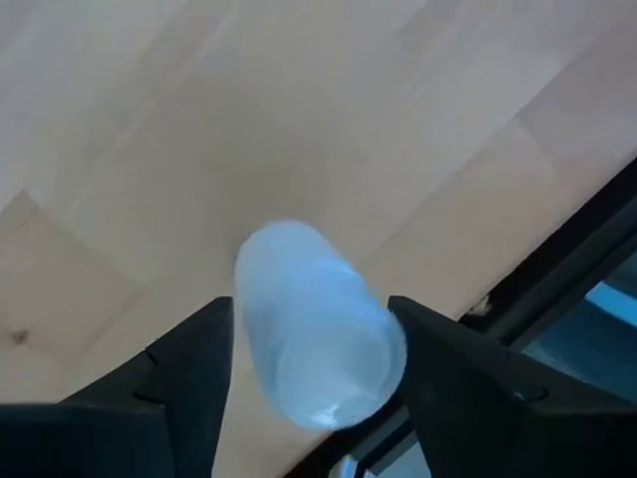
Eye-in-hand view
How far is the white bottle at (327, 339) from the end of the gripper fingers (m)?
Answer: 0.023
